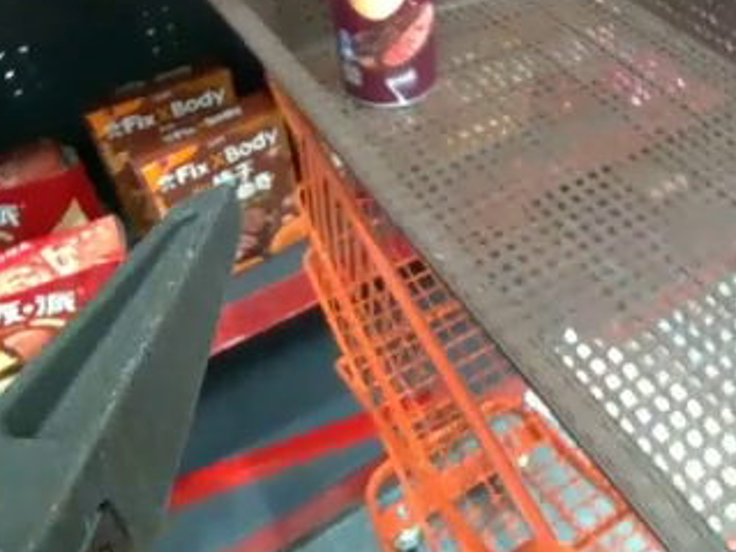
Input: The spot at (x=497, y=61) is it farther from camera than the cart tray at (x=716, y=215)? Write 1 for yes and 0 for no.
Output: 1
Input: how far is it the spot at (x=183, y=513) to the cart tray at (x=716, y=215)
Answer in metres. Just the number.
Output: 0.790
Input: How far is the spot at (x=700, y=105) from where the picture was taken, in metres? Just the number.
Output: 0.497
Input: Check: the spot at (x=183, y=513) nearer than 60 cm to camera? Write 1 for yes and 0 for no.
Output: 0
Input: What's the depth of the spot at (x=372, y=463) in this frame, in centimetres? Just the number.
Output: 103.3
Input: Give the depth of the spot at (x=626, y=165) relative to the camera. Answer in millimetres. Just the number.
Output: 466
